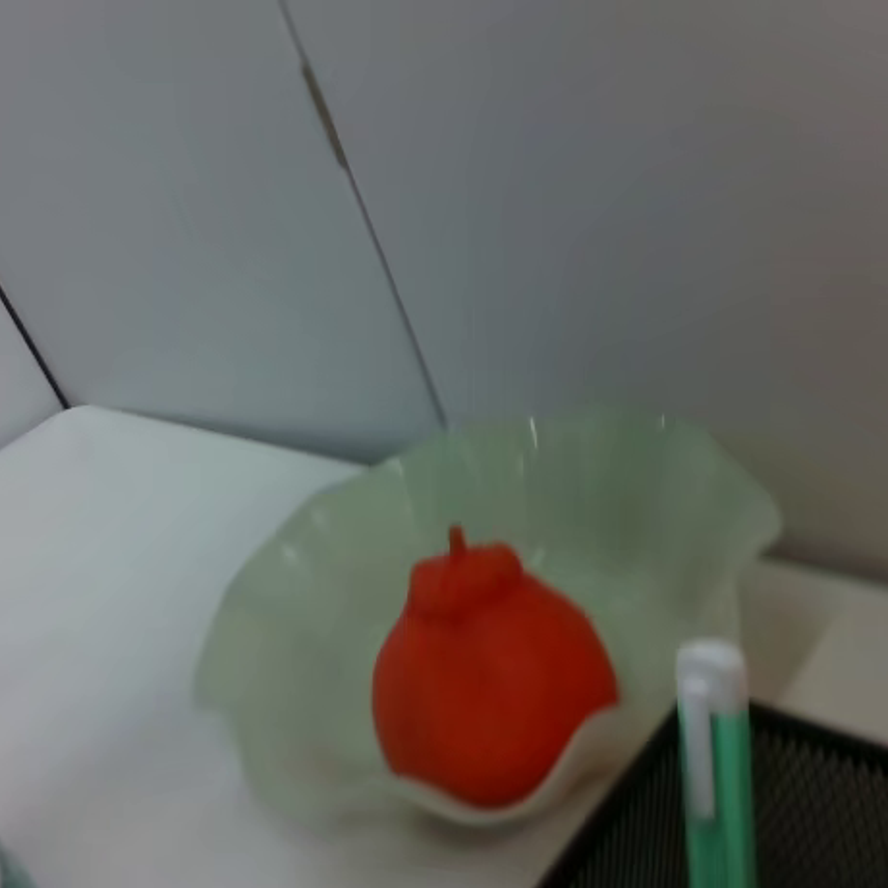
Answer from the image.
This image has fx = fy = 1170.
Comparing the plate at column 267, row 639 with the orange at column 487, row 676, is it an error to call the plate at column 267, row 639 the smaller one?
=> Yes
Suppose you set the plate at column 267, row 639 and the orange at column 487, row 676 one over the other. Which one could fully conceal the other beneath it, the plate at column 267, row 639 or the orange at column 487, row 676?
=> The plate
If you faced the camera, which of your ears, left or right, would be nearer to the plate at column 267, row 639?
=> Right
